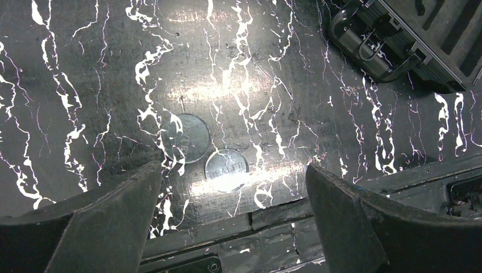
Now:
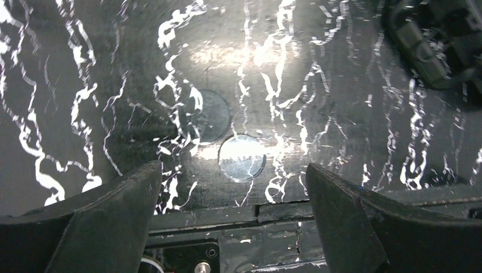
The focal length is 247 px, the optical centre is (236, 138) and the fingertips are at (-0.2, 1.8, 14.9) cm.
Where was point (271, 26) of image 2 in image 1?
[231, 52]
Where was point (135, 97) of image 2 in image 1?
[121, 130]
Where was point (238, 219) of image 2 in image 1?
[234, 231]
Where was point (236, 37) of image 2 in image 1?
[203, 65]
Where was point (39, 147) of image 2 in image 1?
[36, 189]
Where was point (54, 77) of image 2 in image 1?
[46, 124]
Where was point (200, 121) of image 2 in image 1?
[183, 142]
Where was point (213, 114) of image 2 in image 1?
[193, 134]
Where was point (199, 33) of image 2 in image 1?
[170, 67]
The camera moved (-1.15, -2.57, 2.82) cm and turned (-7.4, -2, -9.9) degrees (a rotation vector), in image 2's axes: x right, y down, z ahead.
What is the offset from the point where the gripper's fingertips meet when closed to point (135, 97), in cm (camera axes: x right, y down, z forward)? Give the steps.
Same point in image 1: (121, 130)
Lens distortion: small
Corrected for the turn = (121, 130) rotated by (7.4, 2, 9.9) degrees = (135, 79)
Shift in y = 79 - 97 = -18 px
Pixels from centre = 79 - 138 = -59 px
Depth = (focal length * move down - pixels from centre * move ahead) / shift = (247 * (-2.57) - (-59) * 2.82) / (-18) = (-634.79 - (-166.38)) / (-18) = -468.41 / (-18) = 26.0 cm
Right of the camera = (x - centre x) * depth / focal length = (135 - 236) * 26.0 / 247 = -10.6 cm
Down from the camera = (y - centre y) * depth / focal length = (97 - 138) * 26.0 / 247 = -4.3 cm
Offset = (right, down, depth) - fingertips = (-10.6, -4.3, 26.0) - (-0.2, 1.8, 14.9) = (-10.4, -6.1, 11.1) cm
Between the fingers? no
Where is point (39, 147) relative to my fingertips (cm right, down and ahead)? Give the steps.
Same point in image 1: (36, 189)
Lens distortion: small
Corrected for the turn = (36, 189) rotated by (7.4, 2, 9.9) degrees = (49, 123)
Shift in y = 123 - 147 = -24 px
Pixels from centre = 123 - 138 = -15 px
Depth = (focal length * move down - pixels from centre * move ahead) / shift = (247 * (-2.57) - (-15) * 2.82) / (-24) = (-634.79 - (-42.3)) / (-24) = -592.49 / (-24) = 24.7 cm
Right of the camera ~ -20.1 cm
Down from the camera ~ 0.8 cm
Offset = (right, down, depth) - fingertips = (-20.1, 0.8, 24.7) - (-0.2, 1.8, 14.9) = (-19.9, -1.0, 9.8) cm
Between the fingers? no
